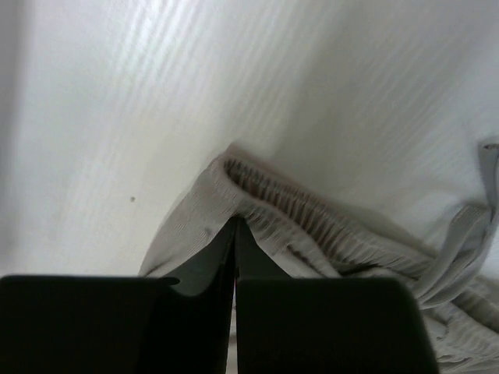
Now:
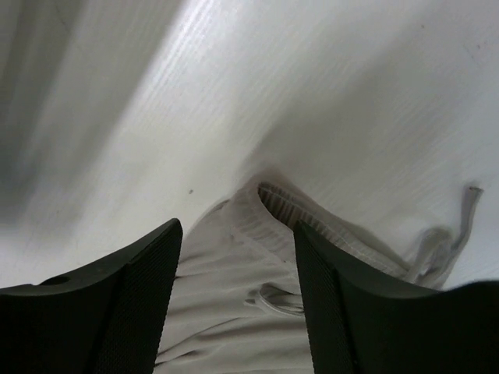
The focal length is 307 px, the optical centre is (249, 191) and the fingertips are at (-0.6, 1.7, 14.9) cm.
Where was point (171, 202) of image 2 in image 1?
[114, 215]
